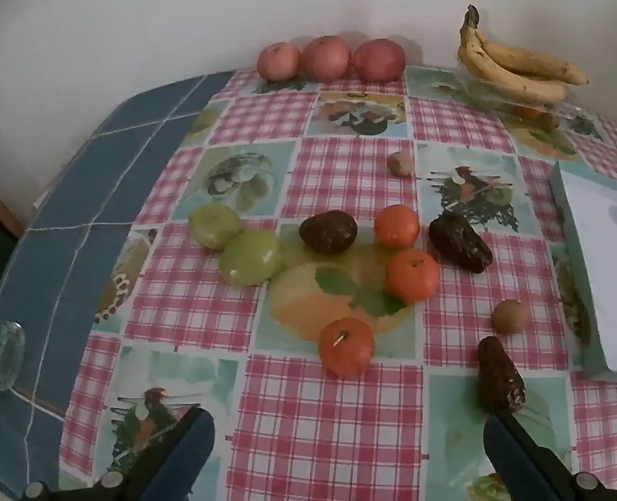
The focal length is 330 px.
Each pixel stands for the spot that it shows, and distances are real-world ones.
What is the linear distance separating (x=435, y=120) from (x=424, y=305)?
0.257 metres

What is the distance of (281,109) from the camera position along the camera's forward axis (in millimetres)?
412

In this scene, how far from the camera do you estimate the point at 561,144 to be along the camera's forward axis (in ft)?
1.091

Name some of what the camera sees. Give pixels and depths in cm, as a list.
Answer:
- kiwi (510,315): 19.3 cm
- counter (329,451): 17.3 cm
- avocado (499,383): 16.2 cm

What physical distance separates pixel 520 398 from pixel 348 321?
0.123 meters

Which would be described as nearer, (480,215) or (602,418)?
(602,418)

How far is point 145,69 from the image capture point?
1.829ft

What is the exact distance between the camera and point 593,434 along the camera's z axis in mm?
141

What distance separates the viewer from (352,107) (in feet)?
1.290

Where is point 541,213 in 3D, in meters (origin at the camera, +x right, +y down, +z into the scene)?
(0.233, -0.050, 0.269)

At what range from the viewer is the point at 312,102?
0.412 metres

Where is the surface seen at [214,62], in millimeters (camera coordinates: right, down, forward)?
(-191, -378, 546)

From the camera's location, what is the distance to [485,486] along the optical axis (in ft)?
0.462

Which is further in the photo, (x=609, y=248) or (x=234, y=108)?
(x=234, y=108)

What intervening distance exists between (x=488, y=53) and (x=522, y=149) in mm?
158

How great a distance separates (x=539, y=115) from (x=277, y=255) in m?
0.420

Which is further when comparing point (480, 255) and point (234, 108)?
point (234, 108)

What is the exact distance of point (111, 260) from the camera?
0.303 m
